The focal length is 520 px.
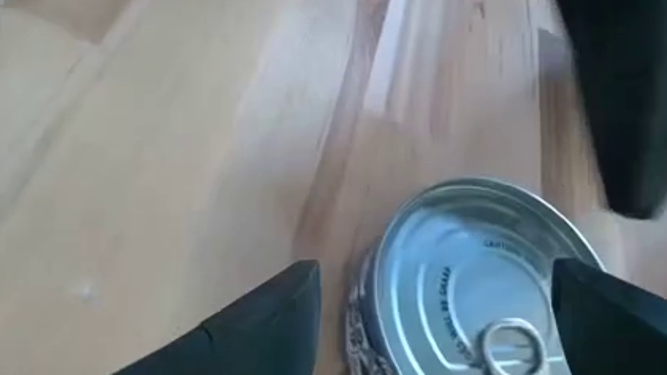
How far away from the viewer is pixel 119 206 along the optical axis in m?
0.16

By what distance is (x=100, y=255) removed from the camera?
151 millimetres

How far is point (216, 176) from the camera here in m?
0.17

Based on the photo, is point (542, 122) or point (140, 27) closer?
point (140, 27)

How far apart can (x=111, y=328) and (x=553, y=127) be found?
0.676ft

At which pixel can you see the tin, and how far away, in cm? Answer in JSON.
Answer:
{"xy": [488, 326], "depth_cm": 14.1}

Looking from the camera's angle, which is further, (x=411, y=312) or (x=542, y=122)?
(x=542, y=122)

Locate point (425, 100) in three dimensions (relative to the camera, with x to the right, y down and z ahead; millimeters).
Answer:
(41, -38, 224)

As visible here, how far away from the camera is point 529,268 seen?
15.6 centimetres

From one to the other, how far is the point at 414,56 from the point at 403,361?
15.1 cm

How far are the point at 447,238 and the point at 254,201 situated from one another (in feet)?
0.21

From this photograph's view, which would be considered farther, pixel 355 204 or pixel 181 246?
pixel 355 204

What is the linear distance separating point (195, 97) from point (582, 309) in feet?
0.48

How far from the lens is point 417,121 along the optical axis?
21.6cm

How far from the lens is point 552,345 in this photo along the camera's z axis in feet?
0.47

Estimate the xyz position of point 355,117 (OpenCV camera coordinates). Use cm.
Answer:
(0.9, -2.8, 20.6)

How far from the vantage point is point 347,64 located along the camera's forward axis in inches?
8.66

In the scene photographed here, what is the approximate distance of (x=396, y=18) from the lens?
0.25 m
